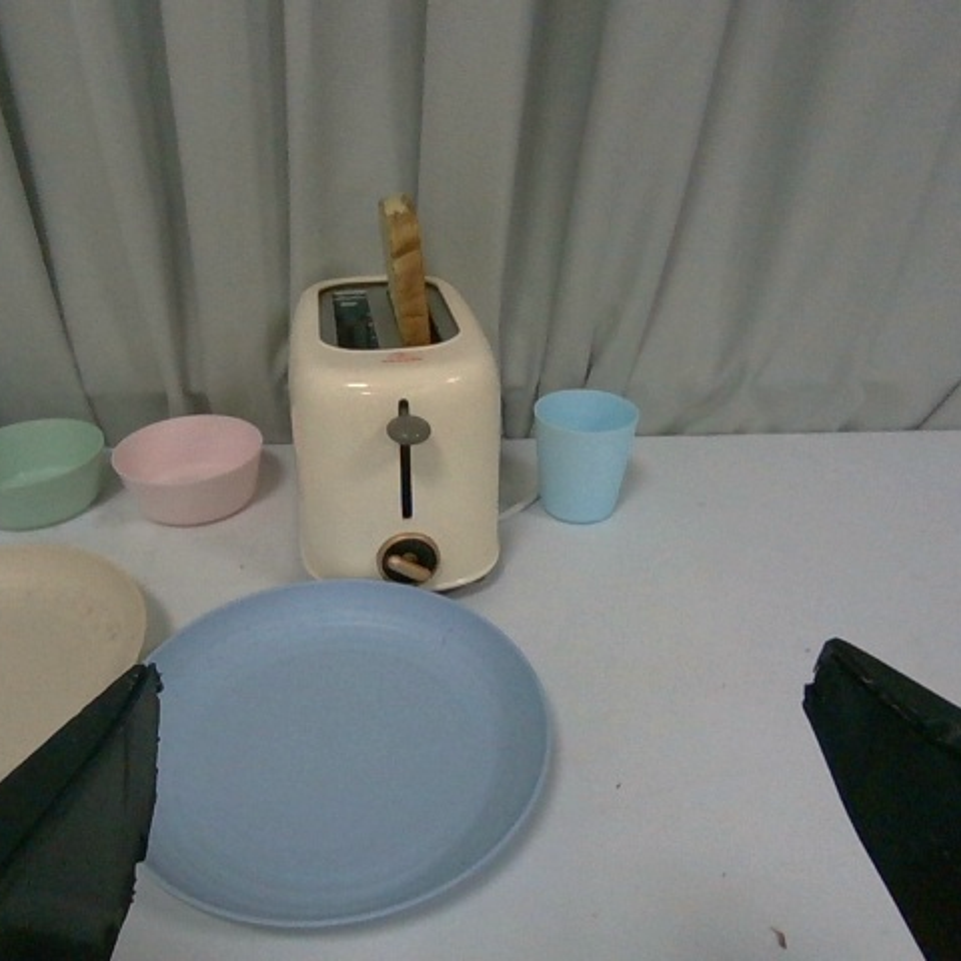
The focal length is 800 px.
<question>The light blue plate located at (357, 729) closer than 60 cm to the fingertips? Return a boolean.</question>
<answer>true</answer>
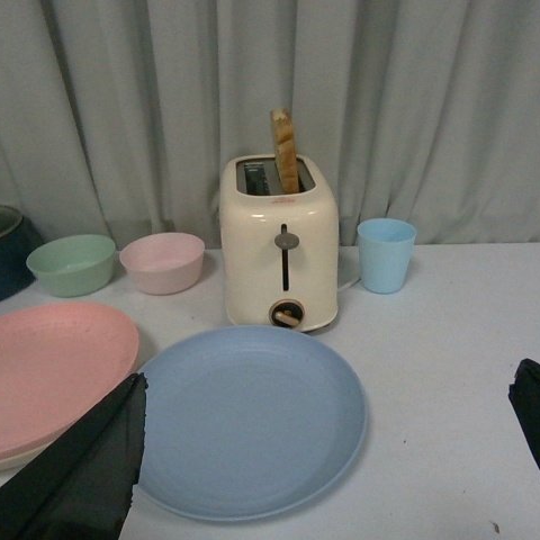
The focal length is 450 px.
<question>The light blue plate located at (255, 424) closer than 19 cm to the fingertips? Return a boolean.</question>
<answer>false</answer>
